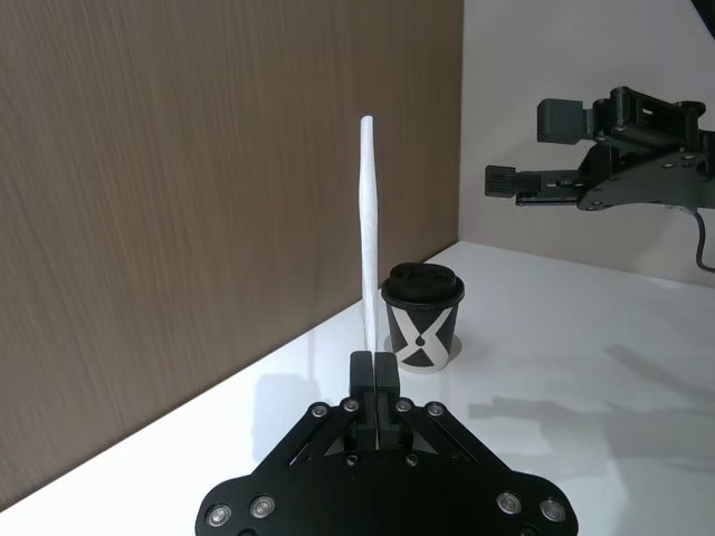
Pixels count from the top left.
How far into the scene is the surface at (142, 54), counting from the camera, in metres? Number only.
0.365

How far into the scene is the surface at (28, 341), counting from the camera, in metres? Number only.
0.345

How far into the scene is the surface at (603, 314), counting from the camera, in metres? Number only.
0.601

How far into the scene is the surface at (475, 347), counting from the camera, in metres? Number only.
0.541

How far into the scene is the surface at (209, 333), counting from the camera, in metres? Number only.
0.478

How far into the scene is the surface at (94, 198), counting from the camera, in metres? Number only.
0.360

